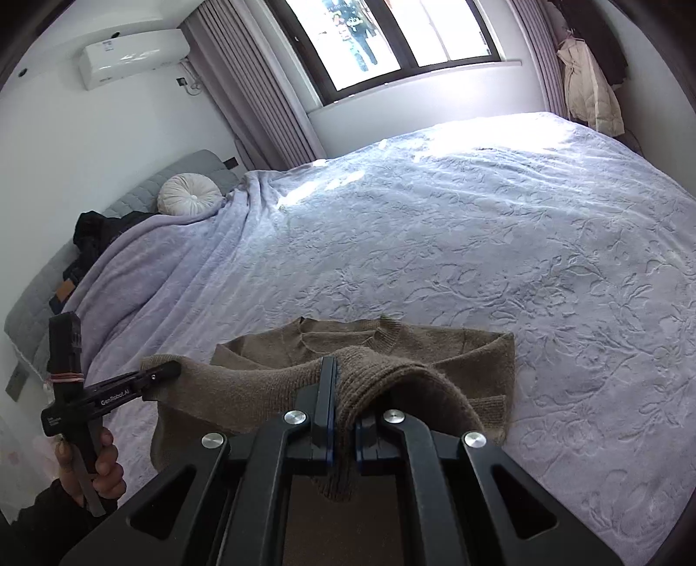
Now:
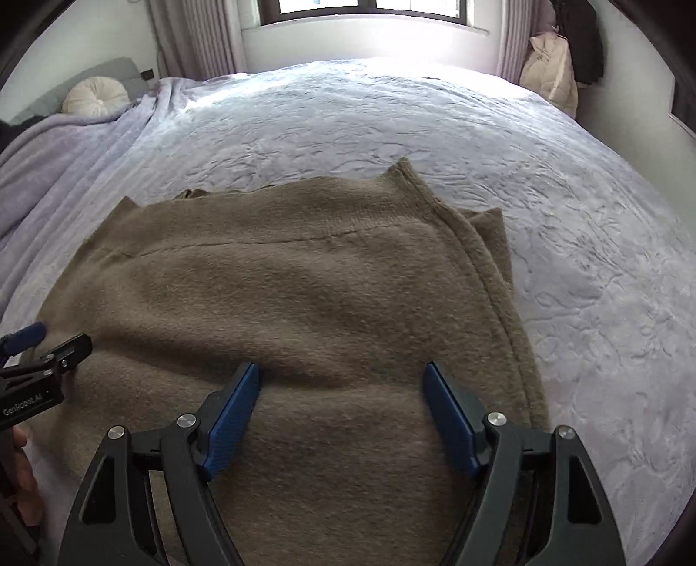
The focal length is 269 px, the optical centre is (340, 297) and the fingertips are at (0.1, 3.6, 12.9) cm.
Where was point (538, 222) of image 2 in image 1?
[556, 327]
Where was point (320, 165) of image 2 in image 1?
[395, 296]
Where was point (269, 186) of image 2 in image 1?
[359, 321]
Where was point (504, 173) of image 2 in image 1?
[535, 279]
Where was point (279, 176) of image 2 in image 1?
[367, 308]
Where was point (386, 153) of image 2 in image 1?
[444, 277]
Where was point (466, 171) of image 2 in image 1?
[503, 287]
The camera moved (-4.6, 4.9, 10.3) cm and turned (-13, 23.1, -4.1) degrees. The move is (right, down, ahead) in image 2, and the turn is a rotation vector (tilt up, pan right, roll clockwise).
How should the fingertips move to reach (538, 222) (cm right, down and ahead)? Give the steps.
Match in image 1: (556, 327)
Lens distortion: significant, but it mostly cancels in the depth
With the camera's turn undone = (556, 327) rotated by (13, -23.1, 4.1) degrees = (415, 274)
Parallax in x = 415 - 538 = -123 px
Pixels from centre = 415 - 340 = 75 px
Depth = (focal length * move right - pixels from centre * move ahead) / parallax = (269 * (-4.6) - 75 * 10.3) / (-123) = (-1237.4 - 772.5) / (-123) = -2009.9 / (-123) = 16.3 cm
Right of the camera ~ 15.7 cm
Down from the camera ~ -6.0 cm
Offset = (right, down, depth) - fingertips = (15.7, -6.0, 16.3) - (0.1, 3.6, 12.9) = (15.6, -9.6, 3.4) cm
Is that point where the fingertips would close? no
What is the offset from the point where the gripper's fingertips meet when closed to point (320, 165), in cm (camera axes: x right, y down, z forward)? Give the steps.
Match in image 1: (395, 296)
Lens distortion: too large to triangulate
Estimated depth ~ 24.2 cm
Right of the camera ~ -1.9 cm
Down from the camera ~ -13.0 cm
Offset = (right, down, depth) - fingertips = (-1.9, -13.0, 24.2) - (0.1, 3.6, 12.9) = (-2.0, -16.6, 11.3) cm
Is that point where the fingertips would close? no
